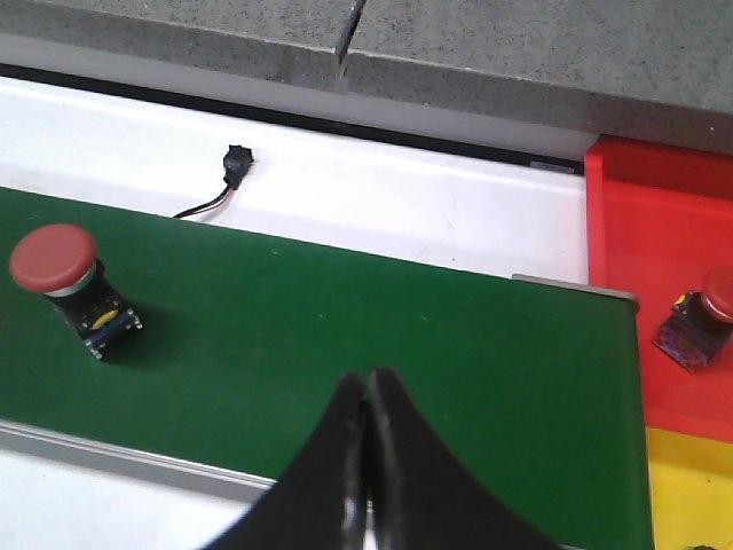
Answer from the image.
How far must the end effector move forward until its tips are level with the red button at 57,252?
A: 145 mm
B: 247 mm
=> A
State the lateral offset of the red button at 57,252 with respect to the gripper tips.
A: left: 143 mm
B: right: 143 mm
=> A
